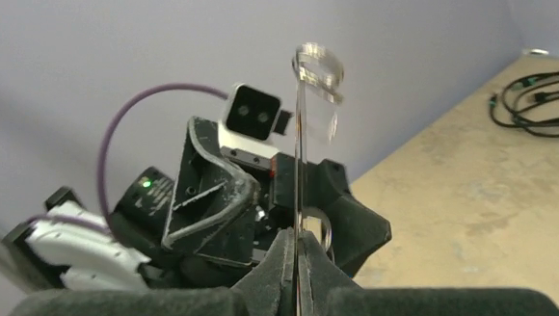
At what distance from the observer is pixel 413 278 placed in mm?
568

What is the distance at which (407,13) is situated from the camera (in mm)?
778

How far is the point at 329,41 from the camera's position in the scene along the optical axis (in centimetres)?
74.7

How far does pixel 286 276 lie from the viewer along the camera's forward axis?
0.313 feet

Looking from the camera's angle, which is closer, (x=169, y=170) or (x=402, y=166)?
(x=169, y=170)

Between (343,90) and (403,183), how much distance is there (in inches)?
8.09

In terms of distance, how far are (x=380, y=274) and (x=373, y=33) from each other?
43.5 centimetres

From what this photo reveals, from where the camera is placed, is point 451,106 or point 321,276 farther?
point 451,106

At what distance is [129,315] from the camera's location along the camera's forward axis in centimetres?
3.4

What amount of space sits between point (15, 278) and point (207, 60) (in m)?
0.467

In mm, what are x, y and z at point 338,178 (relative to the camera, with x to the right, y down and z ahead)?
(48, 17, 334)

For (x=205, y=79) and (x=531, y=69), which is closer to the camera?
(x=205, y=79)

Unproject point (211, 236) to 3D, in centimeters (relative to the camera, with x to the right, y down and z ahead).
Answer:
(-3.9, 4.6, 24.7)

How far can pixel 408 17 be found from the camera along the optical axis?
782mm

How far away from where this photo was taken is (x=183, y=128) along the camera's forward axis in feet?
2.336

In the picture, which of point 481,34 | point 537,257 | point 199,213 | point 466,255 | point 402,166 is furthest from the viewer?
point 481,34

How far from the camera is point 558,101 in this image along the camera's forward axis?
0.686 meters

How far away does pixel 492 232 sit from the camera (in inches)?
21.92

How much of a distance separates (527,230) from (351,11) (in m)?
0.462

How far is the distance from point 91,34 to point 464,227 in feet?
2.016

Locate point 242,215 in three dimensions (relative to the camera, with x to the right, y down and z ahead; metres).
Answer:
(-0.019, 0.030, 0.222)

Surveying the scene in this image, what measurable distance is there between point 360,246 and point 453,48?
702 millimetres

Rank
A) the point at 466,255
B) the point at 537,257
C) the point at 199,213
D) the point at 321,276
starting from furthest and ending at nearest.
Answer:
the point at 466,255
the point at 537,257
the point at 199,213
the point at 321,276
